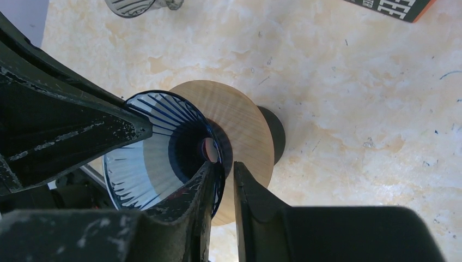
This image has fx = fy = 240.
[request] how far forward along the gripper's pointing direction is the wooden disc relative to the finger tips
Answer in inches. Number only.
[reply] 2.0
